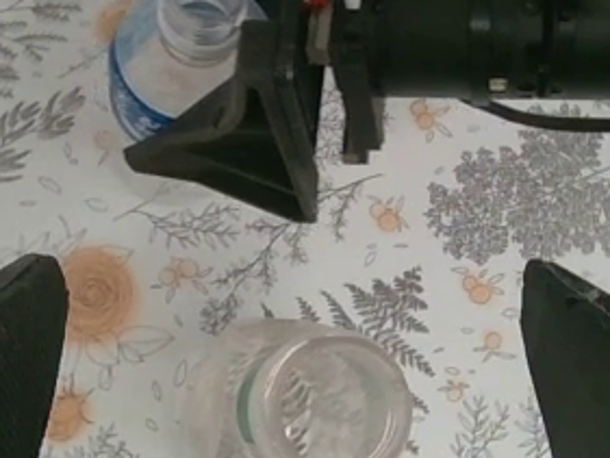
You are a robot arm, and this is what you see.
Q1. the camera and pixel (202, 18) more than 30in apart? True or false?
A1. False.

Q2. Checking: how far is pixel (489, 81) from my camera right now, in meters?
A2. Around 0.273m.

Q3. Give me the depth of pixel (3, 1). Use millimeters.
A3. Around 431mm.

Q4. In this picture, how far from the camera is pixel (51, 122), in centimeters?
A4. Around 42.0cm.

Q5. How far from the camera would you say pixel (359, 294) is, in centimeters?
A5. Around 43.1cm.

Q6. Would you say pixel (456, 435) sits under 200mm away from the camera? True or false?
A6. False.

